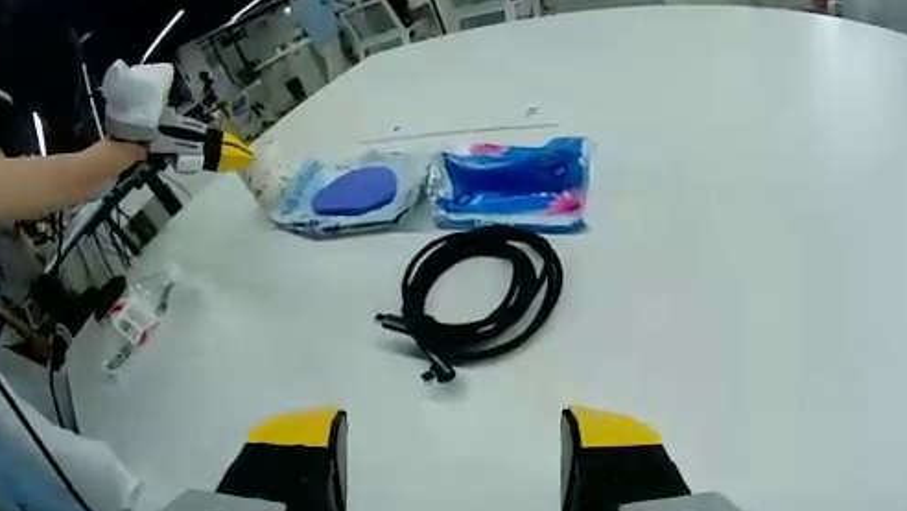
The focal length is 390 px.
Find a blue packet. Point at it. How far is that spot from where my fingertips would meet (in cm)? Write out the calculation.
Where the fingertips would meet: pixel (478, 397), depth ≈ 12.8 cm
Blue packet: pixel (530, 189), depth ≈ 31.0 cm
Forward = object depth − fingertip depth = 31.0 − 12.8 = 18.2 cm
Right of the fingertips ≈ 5.7 cm
Down from the fingertips ≈ -9.5 cm
Distance = √(forward² + right² + down²) = √(18.2² + 5.7² + (-9.5)²) = 21.3 cm
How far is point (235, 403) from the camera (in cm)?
25.2
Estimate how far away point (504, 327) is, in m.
0.219
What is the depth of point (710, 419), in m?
0.140
